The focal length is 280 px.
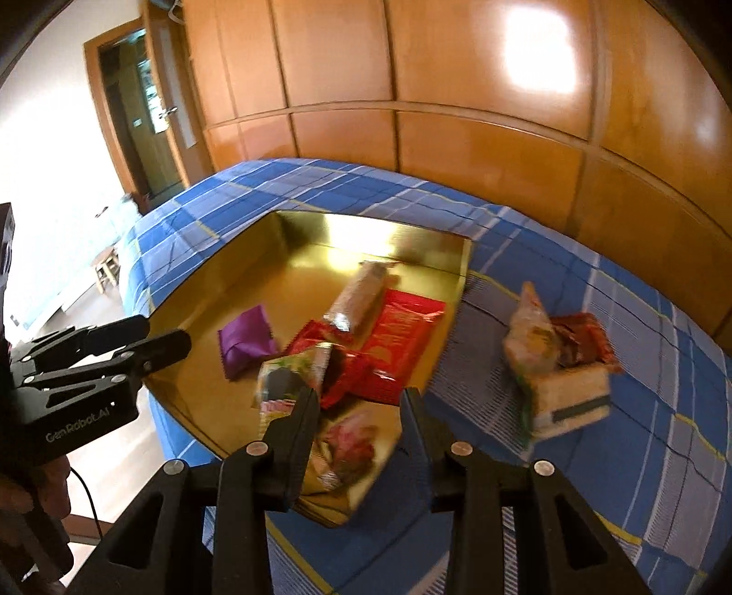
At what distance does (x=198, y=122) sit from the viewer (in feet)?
5.866

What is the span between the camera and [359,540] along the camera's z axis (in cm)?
13.3

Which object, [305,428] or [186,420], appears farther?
[186,420]

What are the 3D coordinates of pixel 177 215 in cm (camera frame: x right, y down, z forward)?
(-48.3, -22.3, 59.3)

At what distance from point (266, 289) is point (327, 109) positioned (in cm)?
54.8

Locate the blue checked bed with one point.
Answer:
[642, 482]

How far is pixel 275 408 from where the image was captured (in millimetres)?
171

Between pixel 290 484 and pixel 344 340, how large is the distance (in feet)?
0.612

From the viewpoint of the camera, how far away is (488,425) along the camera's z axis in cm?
18.8

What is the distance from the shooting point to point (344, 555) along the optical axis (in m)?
0.125

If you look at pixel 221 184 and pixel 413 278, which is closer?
pixel 413 278

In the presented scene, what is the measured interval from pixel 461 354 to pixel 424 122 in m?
0.461

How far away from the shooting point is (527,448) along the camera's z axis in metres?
0.170

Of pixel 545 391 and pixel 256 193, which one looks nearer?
pixel 545 391

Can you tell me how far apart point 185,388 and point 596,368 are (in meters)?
0.380

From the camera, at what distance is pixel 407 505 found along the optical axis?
0.150 metres

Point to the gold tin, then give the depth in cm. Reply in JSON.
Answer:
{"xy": [291, 237], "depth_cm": 39.4}

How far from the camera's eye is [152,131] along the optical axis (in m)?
2.463

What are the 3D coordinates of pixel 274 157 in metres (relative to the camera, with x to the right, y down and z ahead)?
(-0.317, -0.500, 0.879)
